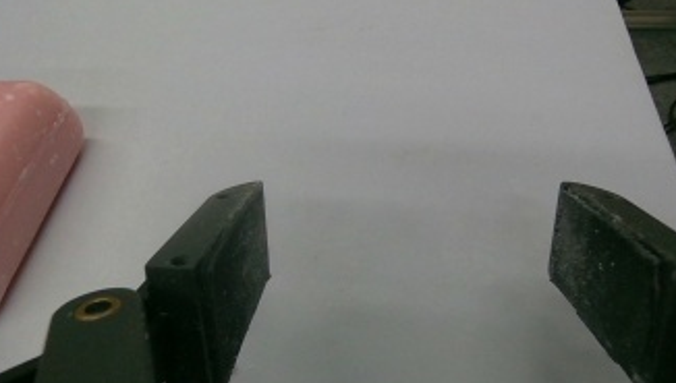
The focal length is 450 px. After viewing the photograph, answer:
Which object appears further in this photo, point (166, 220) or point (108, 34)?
point (108, 34)

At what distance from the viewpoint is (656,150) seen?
5.15 inches

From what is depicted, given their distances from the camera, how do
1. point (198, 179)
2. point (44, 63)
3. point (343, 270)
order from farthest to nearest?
point (44, 63) > point (198, 179) > point (343, 270)

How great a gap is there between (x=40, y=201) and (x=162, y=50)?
0.267 feet

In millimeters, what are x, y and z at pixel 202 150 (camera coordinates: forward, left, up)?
(157, 46, 14)

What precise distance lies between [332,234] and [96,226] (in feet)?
0.24

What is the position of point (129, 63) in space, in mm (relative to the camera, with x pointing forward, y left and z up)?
(191, 85, 53)

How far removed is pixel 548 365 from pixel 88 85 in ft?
0.62

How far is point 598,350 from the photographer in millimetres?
102

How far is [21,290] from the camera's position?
0.13 meters

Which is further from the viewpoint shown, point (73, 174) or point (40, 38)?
point (40, 38)

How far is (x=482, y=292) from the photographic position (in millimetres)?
113

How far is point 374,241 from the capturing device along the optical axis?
0.13 m

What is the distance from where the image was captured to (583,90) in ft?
0.49

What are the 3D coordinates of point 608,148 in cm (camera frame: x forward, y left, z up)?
(13.3, -8.4, 1.4)

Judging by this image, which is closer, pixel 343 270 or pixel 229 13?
pixel 343 270

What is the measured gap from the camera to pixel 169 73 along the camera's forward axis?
184 mm

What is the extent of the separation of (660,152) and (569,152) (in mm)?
28

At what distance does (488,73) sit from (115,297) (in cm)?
13.9

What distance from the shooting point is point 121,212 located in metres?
0.15

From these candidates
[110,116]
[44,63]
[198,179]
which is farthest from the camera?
[44,63]

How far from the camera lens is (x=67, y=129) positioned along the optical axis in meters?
0.15

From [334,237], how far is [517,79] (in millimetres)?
88
